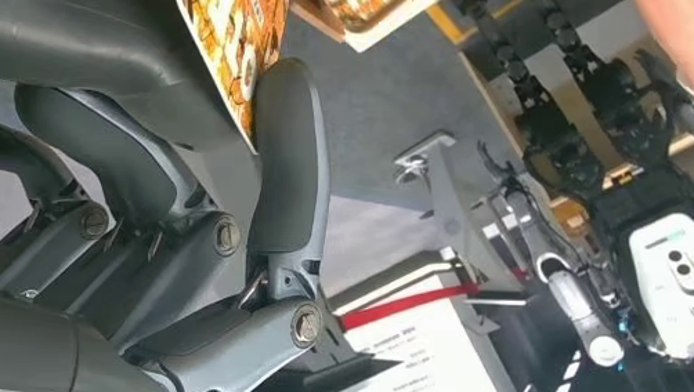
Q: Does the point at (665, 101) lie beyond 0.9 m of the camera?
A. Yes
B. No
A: A
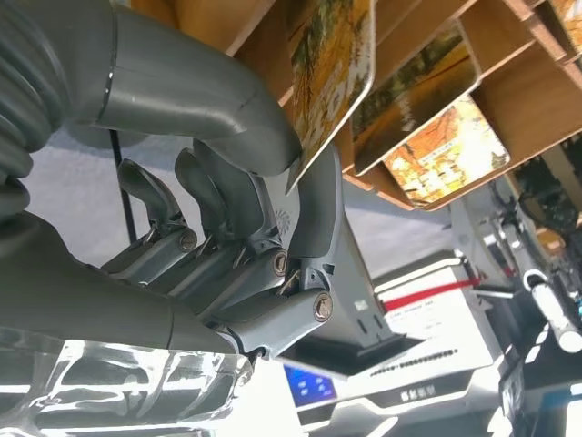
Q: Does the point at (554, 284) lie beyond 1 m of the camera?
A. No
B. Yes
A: B
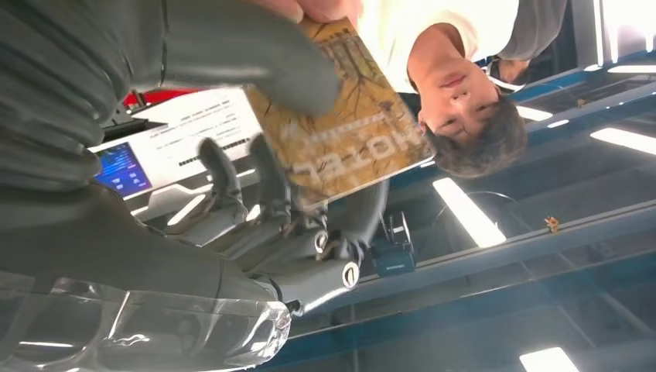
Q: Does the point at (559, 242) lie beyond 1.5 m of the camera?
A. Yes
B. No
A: A
